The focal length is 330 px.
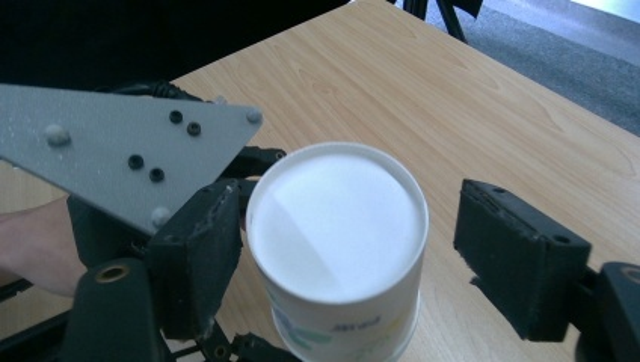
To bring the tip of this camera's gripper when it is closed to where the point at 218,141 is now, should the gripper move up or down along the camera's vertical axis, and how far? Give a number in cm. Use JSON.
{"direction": "up", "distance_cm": 2.2}

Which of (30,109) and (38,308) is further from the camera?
(38,308)

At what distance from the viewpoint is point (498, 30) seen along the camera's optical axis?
56.66 inches

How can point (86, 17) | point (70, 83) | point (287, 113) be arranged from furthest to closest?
point (70, 83)
point (86, 17)
point (287, 113)

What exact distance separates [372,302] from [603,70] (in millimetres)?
1612

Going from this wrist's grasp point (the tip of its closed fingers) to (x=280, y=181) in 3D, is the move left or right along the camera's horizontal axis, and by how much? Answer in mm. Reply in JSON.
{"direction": "left", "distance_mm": 23}

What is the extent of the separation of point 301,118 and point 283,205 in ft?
0.96

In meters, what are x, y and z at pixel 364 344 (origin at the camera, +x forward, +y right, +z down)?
(0.116, 0.016, 0.058)

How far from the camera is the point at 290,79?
0.44 m

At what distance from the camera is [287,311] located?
10.8 centimetres

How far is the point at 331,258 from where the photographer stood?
0.338 ft

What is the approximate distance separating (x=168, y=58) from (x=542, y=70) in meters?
1.42

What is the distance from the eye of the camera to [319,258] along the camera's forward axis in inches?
4.06

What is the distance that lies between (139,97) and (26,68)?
48.23 inches

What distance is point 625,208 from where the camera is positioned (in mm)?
280

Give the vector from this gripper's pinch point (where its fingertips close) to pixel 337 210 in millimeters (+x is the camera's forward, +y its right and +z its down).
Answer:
(1, -3, 2)

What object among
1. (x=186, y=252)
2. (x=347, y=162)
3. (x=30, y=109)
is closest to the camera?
(x=186, y=252)

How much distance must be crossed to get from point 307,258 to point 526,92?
1.273ft

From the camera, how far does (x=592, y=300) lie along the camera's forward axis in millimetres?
62

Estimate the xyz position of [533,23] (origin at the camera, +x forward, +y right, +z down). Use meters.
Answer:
(1.434, 0.950, -0.701)

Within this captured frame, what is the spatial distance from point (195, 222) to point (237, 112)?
0.199ft

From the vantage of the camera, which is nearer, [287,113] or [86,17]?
[287,113]

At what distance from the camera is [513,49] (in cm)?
135.4

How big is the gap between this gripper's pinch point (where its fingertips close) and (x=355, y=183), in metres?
0.01

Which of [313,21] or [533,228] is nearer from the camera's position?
[533,228]

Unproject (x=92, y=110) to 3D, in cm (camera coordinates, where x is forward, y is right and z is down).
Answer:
(9.5, -6.6, -2.1)

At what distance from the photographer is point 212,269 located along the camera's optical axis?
73 mm
